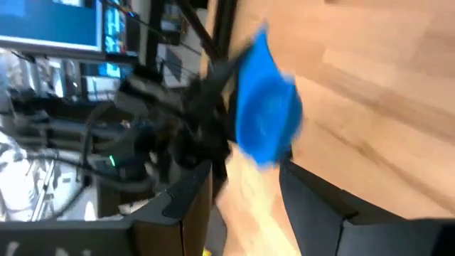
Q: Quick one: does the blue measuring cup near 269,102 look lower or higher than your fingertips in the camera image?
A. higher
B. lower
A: A.
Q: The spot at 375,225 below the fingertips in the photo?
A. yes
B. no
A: A.
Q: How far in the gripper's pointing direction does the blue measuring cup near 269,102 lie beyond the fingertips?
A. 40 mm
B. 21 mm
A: A.
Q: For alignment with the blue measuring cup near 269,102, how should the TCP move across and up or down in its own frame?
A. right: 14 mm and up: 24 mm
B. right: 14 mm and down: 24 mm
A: A.
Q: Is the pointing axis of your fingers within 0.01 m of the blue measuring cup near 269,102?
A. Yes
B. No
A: B.
